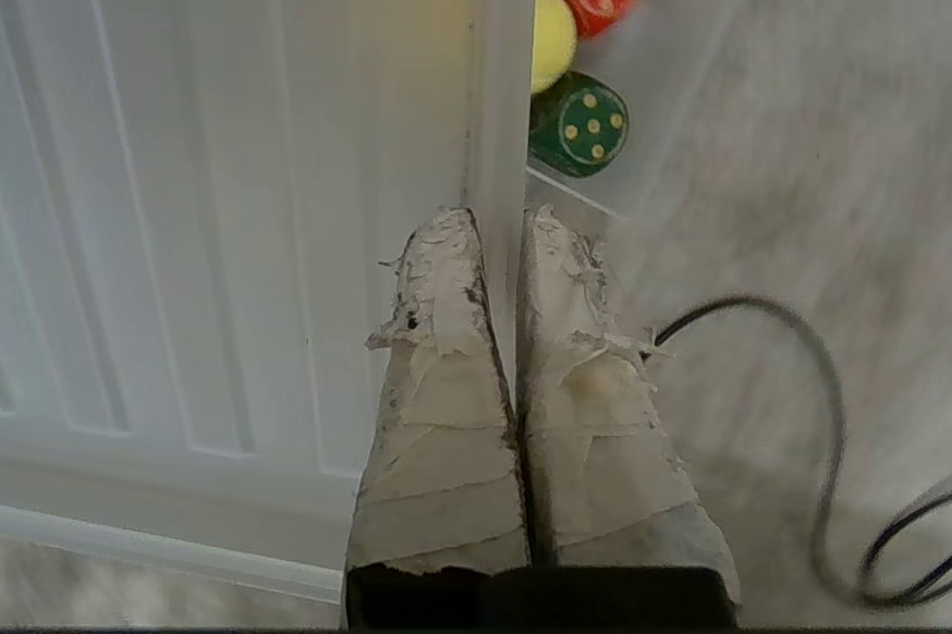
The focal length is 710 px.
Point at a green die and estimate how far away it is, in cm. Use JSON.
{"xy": [576, 110], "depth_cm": 43.7}
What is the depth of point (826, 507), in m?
0.608
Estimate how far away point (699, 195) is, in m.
0.524
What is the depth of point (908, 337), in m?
0.602
